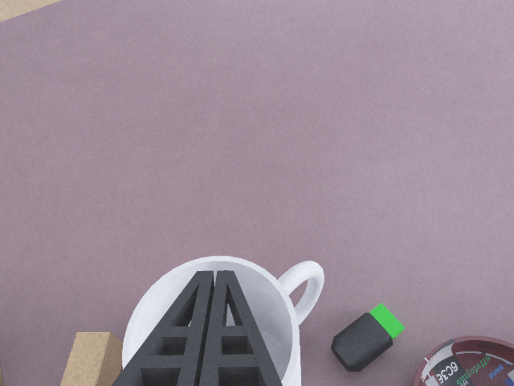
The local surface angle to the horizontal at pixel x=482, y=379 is 23 deg.
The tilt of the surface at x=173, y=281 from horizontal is 89 deg.
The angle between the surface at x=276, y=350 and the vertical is 90 deg.
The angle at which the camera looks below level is 52 deg.
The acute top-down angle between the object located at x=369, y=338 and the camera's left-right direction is 34 deg.
